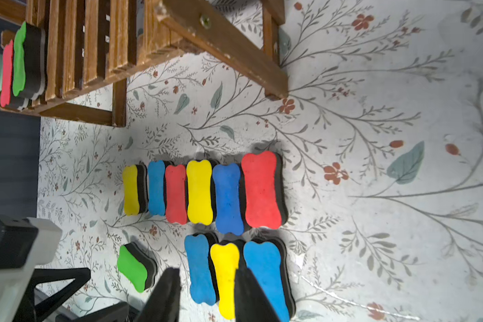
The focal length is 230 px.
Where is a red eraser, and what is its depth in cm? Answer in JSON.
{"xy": [266, 214], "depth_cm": 22.7}
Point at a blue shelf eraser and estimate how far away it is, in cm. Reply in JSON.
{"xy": [156, 166], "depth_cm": 32.9}
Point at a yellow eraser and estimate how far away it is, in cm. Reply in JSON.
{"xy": [224, 254], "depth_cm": 25.0}
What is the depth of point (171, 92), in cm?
35.1
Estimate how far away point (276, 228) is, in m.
0.221
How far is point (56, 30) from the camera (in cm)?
24.1
